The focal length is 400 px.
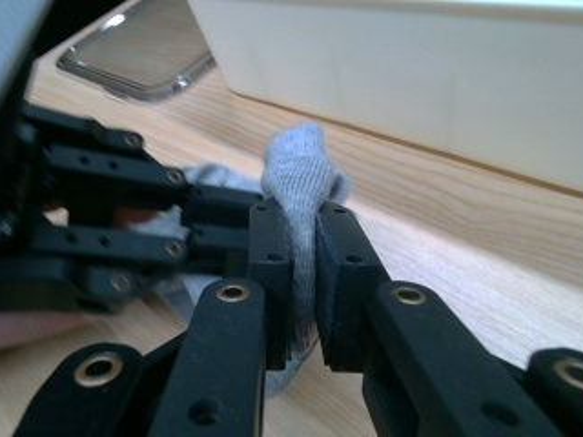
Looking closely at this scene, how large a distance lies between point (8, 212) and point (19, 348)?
0.340ft

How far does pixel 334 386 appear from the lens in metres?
0.139

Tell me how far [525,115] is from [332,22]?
85 millimetres

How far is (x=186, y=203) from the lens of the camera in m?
0.156

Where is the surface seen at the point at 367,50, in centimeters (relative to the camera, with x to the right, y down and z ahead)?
(3.2, -7.2, 17.2)

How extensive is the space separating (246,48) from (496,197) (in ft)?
0.496

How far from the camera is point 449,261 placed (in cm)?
16.0

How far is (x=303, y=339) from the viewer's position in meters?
0.092

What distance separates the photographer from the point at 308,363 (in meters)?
0.146

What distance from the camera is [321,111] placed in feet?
0.736

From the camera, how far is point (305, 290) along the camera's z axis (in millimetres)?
93

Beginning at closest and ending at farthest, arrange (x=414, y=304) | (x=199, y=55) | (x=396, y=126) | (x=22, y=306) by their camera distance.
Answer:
(x=414, y=304) < (x=22, y=306) < (x=396, y=126) < (x=199, y=55)

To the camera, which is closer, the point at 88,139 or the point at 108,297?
the point at 108,297

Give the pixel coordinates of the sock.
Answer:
(299,159)

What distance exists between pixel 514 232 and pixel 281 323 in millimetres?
123

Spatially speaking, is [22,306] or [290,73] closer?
[22,306]

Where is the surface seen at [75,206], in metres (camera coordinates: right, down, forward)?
(-0.081, -0.004, 0.143)

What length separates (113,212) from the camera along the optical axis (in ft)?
0.511
